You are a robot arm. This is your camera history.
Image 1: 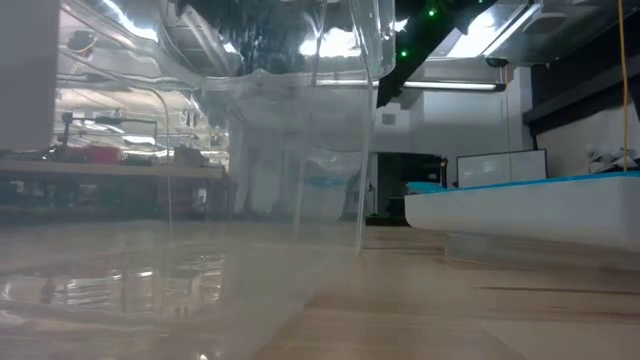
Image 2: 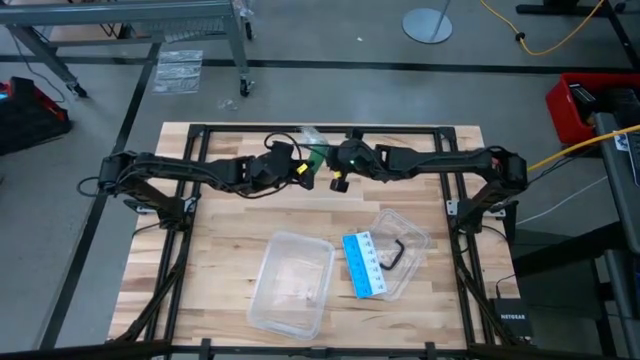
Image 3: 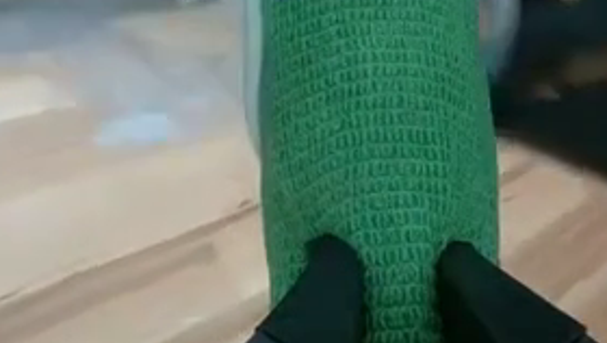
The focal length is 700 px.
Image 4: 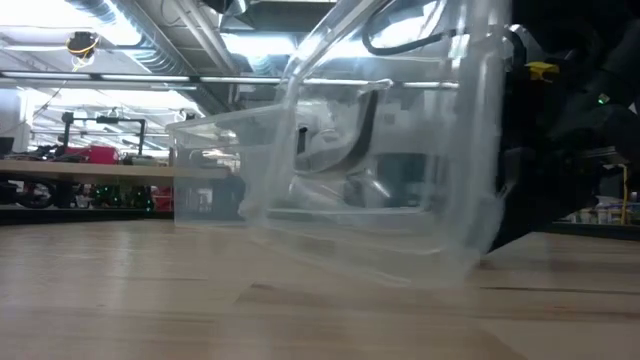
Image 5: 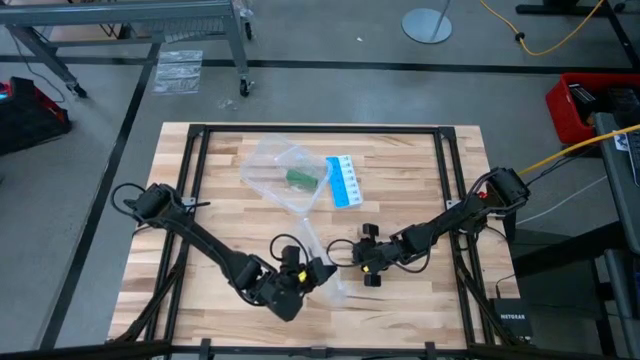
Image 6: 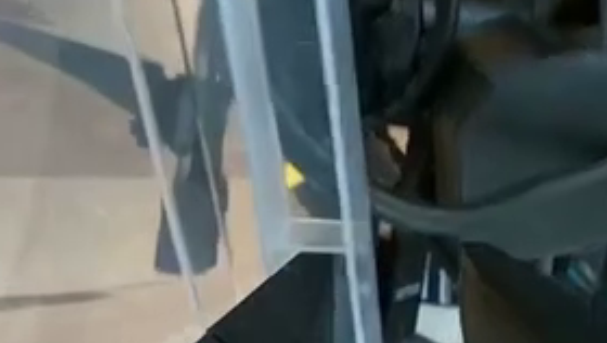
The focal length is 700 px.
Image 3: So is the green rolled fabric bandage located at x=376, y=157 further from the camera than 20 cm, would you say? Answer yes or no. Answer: no
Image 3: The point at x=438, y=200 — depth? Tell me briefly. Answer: 10.3 cm or so.
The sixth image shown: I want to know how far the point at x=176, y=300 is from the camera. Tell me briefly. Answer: Around 38.9 cm.
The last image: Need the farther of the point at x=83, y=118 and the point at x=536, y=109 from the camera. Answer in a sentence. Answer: The point at x=83, y=118 is the farther one.
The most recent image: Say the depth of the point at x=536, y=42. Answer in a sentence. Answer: Its depth is about 19.5 cm.
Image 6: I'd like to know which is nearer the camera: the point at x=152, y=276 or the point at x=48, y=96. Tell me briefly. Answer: The point at x=48, y=96.
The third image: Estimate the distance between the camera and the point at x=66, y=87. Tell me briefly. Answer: 36.8 cm or so.
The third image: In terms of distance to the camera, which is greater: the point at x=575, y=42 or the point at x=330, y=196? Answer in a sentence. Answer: That's the point at x=575, y=42.
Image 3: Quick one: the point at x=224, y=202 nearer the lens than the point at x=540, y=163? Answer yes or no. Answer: yes
